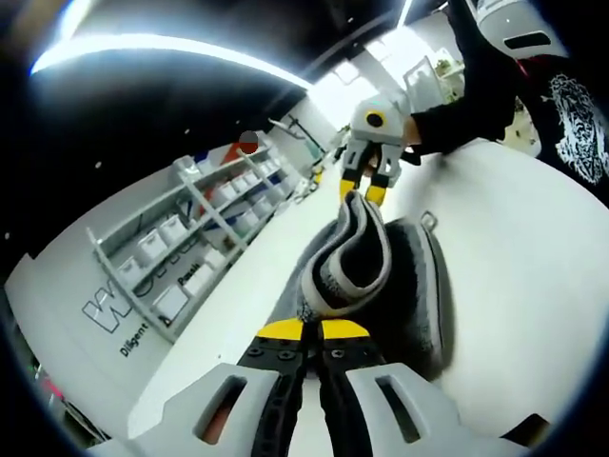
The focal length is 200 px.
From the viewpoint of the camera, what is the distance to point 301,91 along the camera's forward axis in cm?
504.2

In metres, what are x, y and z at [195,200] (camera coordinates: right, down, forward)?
(-1.909, -0.472, 3.048)

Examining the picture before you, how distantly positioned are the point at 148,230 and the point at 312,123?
16.982 ft

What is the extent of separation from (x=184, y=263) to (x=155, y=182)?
4.807 ft

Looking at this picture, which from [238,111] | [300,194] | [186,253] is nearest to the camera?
[300,194]

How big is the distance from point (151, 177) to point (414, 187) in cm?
365.4

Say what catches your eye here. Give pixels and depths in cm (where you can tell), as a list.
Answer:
- grey towel (366, 262)
- white table (533, 257)
- sleeve (457, 119): 27.0 cm

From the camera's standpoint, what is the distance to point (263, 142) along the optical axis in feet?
15.823

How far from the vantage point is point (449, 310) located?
4.92 inches

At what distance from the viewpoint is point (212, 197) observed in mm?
2950

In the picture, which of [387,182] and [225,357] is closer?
[387,182]

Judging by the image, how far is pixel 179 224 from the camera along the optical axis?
2018 mm

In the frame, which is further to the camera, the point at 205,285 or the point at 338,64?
the point at 338,64

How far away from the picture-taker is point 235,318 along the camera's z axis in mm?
443

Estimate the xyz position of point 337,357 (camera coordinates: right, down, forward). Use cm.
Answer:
(1.1, 5.0, 6.6)

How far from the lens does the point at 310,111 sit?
17.665ft

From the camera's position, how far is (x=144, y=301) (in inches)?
68.82

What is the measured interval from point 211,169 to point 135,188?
4.401 ft
